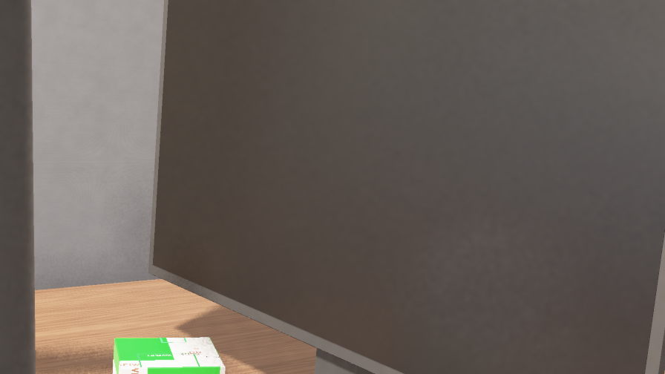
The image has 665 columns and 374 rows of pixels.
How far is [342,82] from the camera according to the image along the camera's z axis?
32.27 inches

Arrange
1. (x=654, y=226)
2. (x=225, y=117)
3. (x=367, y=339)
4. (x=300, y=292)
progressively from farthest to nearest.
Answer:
(x=225, y=117) → (x=300, y=292) → (x=367, y=339) → (x=654, y=226)

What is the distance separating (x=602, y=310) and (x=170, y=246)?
0.54 meters

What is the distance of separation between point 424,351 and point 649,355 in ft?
0.65

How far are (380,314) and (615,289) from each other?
22.6cm

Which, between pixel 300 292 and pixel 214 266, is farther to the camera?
pixel 214 266

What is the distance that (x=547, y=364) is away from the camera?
2.204ft

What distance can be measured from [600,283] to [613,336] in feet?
0.12

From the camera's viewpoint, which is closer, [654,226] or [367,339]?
[654,226]

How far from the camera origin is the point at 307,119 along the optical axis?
85.6 cm

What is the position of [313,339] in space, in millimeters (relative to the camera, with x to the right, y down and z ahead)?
(-17, 139, 862)

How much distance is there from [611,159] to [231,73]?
1.420ft

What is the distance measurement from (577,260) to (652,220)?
0.06 meters

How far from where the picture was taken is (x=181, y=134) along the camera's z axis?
1010 mm

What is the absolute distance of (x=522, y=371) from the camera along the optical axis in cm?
68.8

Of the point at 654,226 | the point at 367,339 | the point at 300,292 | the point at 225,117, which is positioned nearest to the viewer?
the point at 654,226

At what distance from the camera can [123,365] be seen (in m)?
0.68

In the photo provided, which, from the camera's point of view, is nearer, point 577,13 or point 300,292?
point 577,13

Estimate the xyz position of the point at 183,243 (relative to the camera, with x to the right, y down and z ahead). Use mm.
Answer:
(-159, 60, 1015)

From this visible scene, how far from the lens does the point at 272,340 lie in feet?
3.70

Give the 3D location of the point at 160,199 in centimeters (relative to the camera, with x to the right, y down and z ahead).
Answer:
(-18.9, 1.4, 104.6)

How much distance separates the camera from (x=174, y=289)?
1.32 m

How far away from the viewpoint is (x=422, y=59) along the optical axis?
0.75 metres
